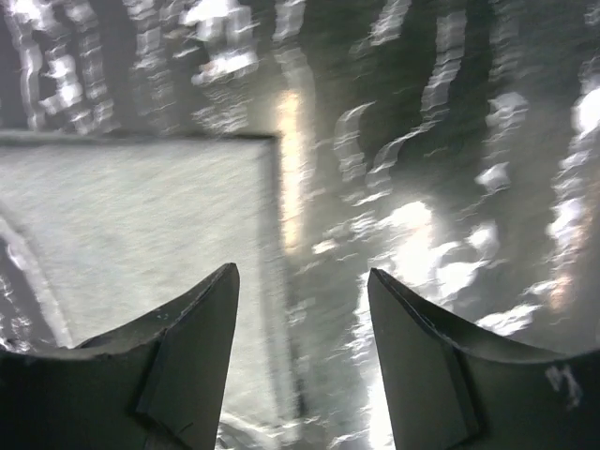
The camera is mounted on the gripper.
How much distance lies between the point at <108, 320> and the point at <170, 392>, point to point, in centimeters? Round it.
roughly 30cm
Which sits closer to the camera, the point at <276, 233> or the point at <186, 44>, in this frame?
the point at <186, 44>
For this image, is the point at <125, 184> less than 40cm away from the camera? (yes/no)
yes
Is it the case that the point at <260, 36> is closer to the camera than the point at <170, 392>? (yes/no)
no
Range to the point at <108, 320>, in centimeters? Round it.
roughly 33cm
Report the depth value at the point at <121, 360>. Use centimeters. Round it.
roughly 6cm
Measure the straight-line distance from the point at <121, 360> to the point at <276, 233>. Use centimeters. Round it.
roughly 18cm
